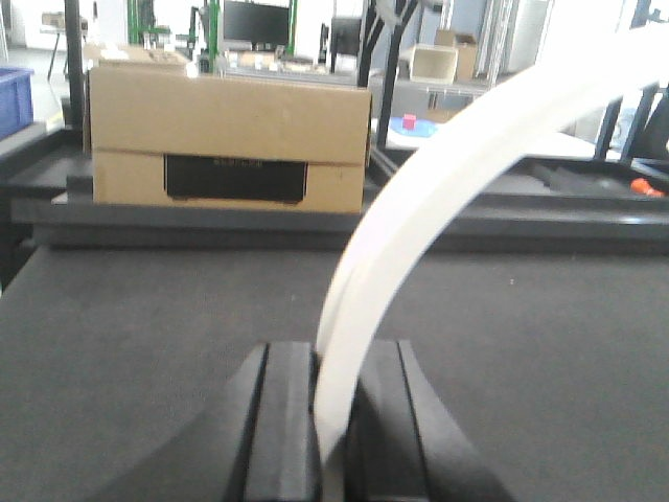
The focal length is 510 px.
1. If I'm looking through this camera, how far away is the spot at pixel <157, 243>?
34.4 inches.
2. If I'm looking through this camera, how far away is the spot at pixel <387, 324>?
28.6 inches.
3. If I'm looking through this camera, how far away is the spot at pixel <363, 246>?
3.5 inches.
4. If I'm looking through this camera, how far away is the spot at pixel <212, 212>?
33.9 inches.
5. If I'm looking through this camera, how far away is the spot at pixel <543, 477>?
19.9 inches.
